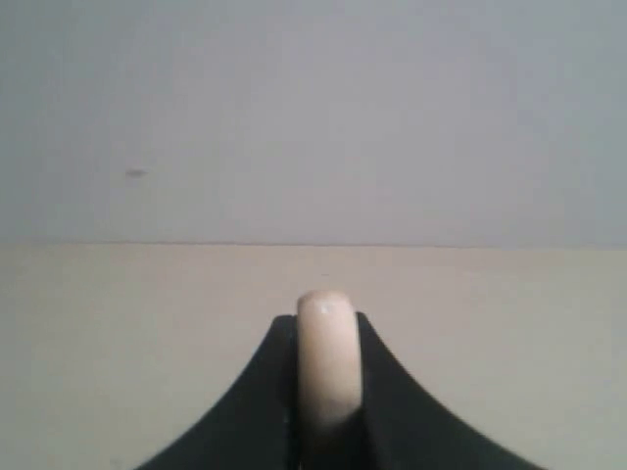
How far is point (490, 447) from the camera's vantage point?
0.065m

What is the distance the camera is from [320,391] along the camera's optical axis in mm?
86

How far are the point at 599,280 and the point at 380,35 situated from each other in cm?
36.8

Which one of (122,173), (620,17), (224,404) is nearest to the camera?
(224,404)

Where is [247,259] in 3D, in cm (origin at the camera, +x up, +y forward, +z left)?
(-6.1, 68.1, 9.1)

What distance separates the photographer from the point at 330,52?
0.522m

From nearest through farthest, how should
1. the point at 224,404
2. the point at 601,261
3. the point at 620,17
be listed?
the point at 224,404 < the point at 620,17 < the point at 601,261

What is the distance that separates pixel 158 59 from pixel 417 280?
0.410 metres

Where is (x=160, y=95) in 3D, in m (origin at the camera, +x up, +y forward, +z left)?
(0.151, 0.601, 0.188)

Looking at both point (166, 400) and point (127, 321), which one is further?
point (127, 321)

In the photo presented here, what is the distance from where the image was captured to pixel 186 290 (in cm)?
64.0

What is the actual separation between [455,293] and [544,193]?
0.505 ft

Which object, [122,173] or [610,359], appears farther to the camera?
[122,173]

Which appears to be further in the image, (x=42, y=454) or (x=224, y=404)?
(x=42, y=454)

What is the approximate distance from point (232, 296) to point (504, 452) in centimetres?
57.2

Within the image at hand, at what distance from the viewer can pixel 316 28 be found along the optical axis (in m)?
0.511

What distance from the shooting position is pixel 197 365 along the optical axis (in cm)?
52.5

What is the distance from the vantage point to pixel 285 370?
0.089 meters

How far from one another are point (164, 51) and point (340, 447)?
22.19 inches

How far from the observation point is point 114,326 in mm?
597

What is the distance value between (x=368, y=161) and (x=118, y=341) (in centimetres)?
36.8

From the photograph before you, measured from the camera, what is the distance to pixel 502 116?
521 mm

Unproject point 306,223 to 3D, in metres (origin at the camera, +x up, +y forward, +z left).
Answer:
(-0.009, 0.659, 0.008)
